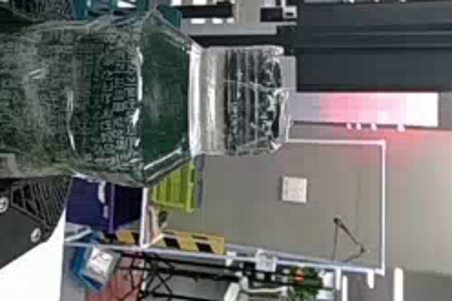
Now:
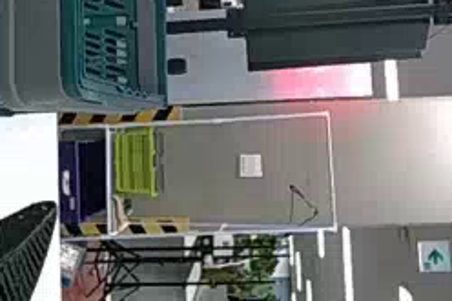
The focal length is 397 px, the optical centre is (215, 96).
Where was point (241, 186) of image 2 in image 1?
[282, 212]
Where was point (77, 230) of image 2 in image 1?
[112, 236]
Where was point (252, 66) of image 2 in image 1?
[301, 88]
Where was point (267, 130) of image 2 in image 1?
[315, 154]
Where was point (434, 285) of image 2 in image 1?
out of view
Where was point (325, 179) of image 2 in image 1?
[376, 215]
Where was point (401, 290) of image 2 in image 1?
out of view
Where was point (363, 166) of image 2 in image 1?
[421, 206]
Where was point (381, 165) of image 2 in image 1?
[443, 206]
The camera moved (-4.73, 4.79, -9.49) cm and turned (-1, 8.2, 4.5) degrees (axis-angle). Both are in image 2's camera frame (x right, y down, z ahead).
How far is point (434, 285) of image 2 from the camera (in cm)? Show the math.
Same point in image 1: out of view, so can't triangulate
Depth ≈ 294.5 cm
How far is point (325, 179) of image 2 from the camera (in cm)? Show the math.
Same point in image 1: (376, 215)
Lens distortion: small
With the camera's turn undone = (376, 215) rotated by (1, -8.2, -4.5) degrees = (320, 192)
Shift in y = 192 - 179 = 13 px
Pixels from centre = 192 - 96 = 96 px
Depth = (focal length × move down - pixels from centre × move ahead) / shift = (397 × 4.79 - 96 × (-9.49)) / 13 = (1901.63 - (-911.04)) / 13 = 2812.67 / 13 = 216.4 cm
